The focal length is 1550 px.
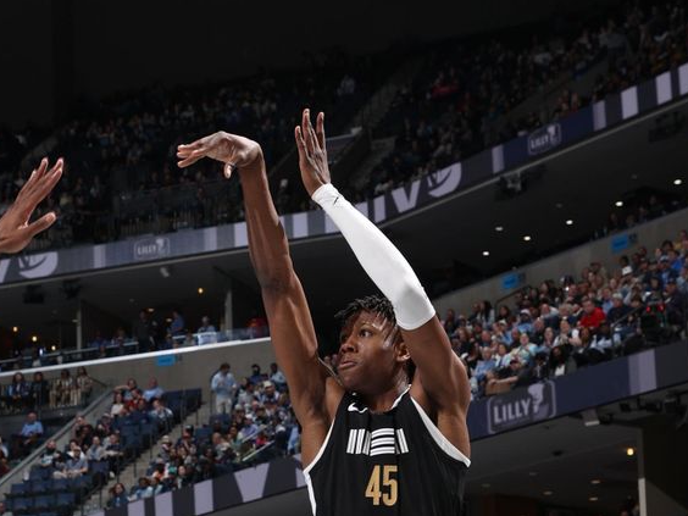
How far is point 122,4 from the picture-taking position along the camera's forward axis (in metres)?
52.9

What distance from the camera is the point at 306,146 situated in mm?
5787

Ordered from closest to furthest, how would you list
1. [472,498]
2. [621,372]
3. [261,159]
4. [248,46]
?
[261,159], [621,372], [472,498], [248,46]

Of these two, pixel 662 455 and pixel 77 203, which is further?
pixel 77 203

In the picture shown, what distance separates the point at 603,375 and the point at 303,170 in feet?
63.6

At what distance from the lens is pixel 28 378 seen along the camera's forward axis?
4037cm

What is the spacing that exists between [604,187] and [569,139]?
11.2 ft

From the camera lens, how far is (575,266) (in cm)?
3433

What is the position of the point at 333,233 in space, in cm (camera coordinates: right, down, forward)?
(-26, -60, 3831)

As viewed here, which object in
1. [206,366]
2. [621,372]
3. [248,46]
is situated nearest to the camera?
[621,372]

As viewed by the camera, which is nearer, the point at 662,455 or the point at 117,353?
the point at 662,455

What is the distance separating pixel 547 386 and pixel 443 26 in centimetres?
2544

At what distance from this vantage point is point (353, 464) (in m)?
5.24

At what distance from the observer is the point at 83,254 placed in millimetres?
41060

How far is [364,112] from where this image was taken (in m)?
45.2

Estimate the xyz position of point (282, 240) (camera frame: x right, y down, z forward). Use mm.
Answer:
(-224, -62, 5626)

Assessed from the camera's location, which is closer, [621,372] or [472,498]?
[621,372]

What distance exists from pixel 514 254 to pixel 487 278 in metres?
5.25

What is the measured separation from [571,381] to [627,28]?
1551 cm

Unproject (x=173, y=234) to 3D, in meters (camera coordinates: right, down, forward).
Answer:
(-4.44, -0.61, 40.36)

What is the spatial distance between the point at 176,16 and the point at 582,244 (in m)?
22.5

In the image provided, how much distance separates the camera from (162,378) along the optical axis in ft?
132

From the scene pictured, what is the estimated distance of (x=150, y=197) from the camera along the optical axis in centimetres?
4251
